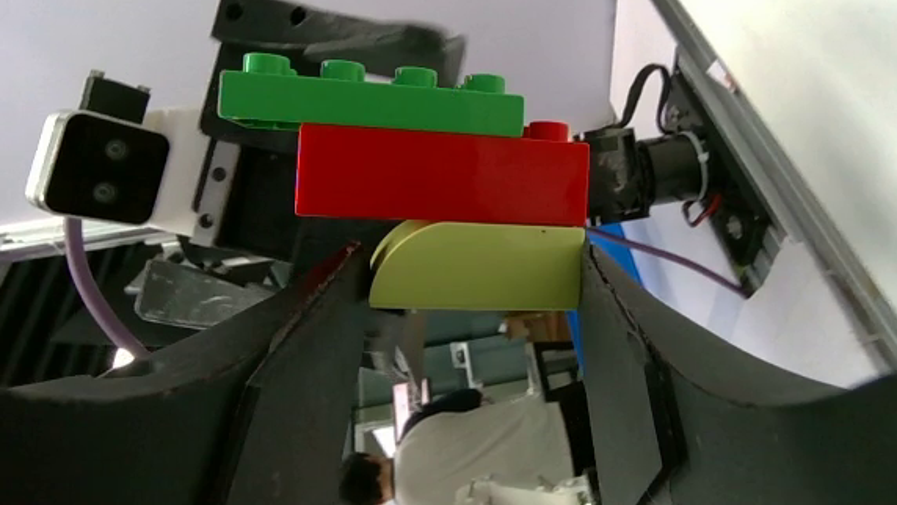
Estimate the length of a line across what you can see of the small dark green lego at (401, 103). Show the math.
Actual size ≈ 6.4 cm
Opposite edges: (219, 87), (522, 114)
Size in the image = √((522 − 219)² + (114 − 87)²) = 304 px
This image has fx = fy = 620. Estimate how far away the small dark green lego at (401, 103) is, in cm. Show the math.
Distance from the camera = focal length × actual size ÷ size in the image = 620 × 6.4 ÷ 304 = 13.1 cm
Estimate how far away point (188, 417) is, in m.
0.06
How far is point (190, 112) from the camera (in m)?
0.26
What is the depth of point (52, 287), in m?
3.00
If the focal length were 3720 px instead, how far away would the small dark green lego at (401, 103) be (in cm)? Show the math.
Distance from the camera = focal length × actual size ÷ size in the image = 3720 × 6.4 ÷ 304 = 78.3 cm
